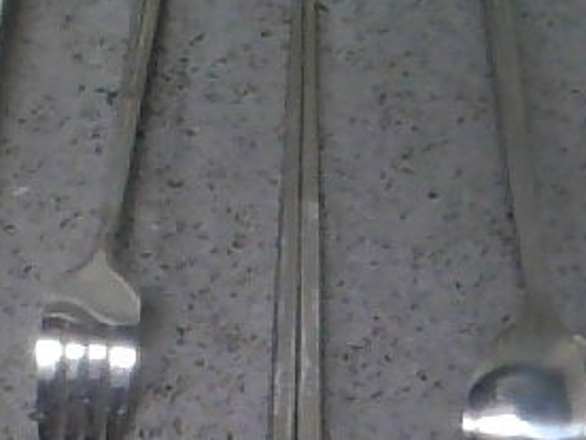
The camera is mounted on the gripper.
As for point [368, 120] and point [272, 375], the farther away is point [368, 120].
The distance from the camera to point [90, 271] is 10.4 in.
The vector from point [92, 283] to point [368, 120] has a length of 3.6 in.
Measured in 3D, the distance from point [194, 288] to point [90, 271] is 1.1 in.
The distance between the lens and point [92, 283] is 10.3 in.
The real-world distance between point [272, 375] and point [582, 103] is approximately 4.8 in.
